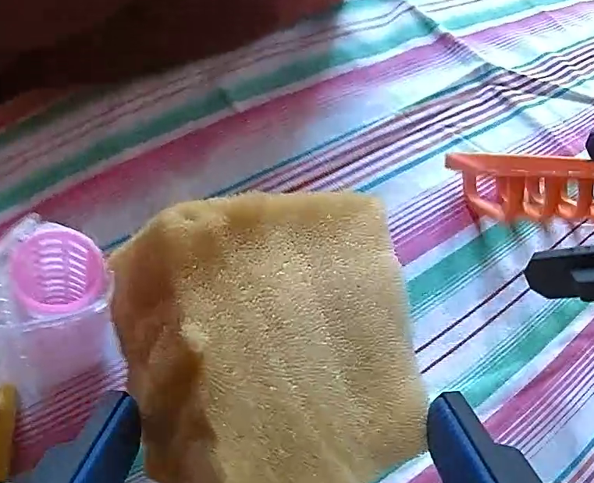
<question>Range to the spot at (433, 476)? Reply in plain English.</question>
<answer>The camera is 15.0 centimeters from the spot at (433, 476).</answer>
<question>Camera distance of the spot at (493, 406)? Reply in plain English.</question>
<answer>It's 16.4 centimeters away.</answer>
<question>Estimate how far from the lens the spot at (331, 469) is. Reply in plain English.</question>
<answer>It's about 9.8 centimeters away.</answer>
